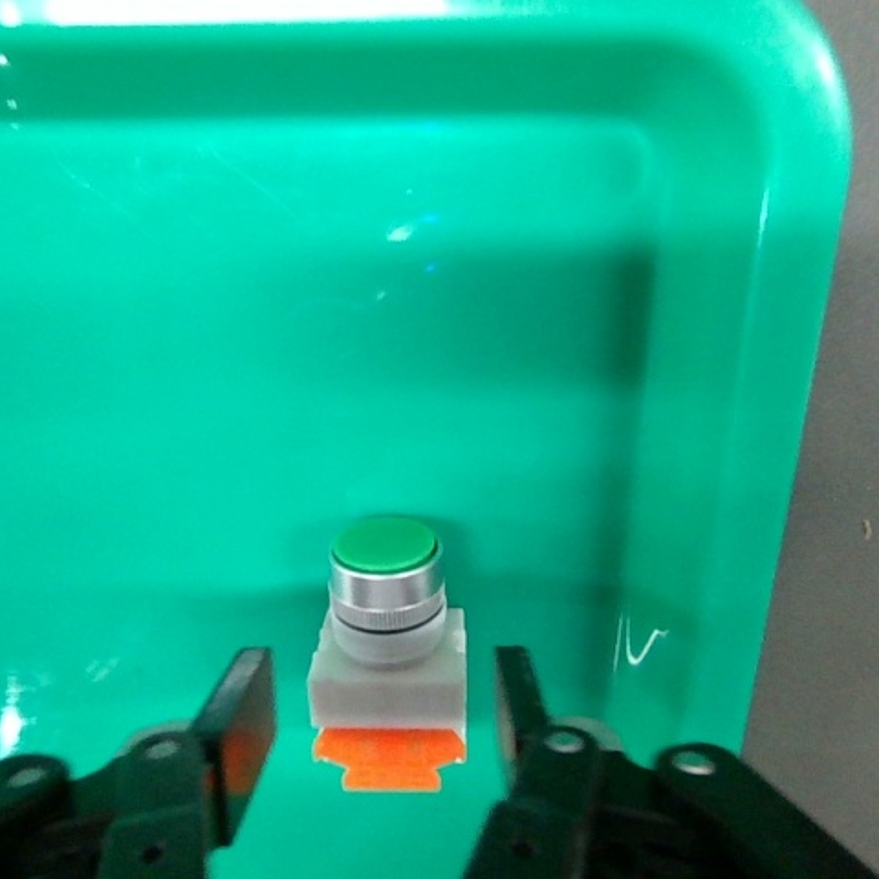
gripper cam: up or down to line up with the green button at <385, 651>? up
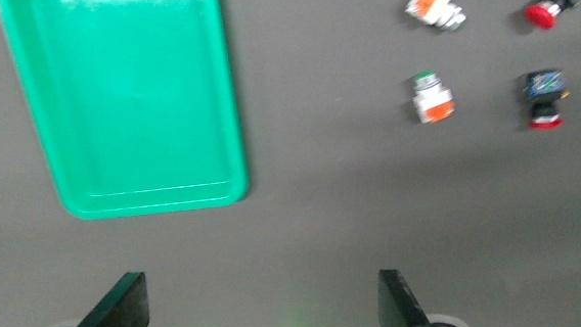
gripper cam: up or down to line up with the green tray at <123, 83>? up
